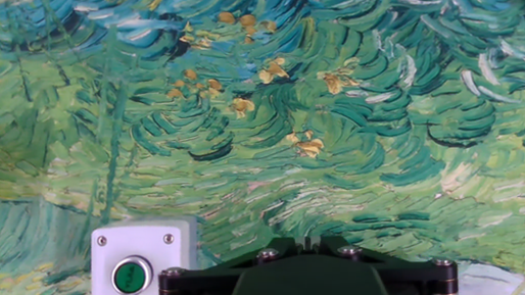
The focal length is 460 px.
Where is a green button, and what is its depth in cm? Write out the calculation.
Pixel: (129, 275)
Edge pixels: (113, 278), (145, 278)
Apparent span = 145 − 113 = 32 px
True span ≈ 2.4 cm
Distance = focal length × true span / apparent span = 460 × 2.4 / 32 = 34.5 cm
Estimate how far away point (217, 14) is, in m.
0.459
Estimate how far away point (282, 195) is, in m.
0.453
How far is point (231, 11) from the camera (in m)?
0.460
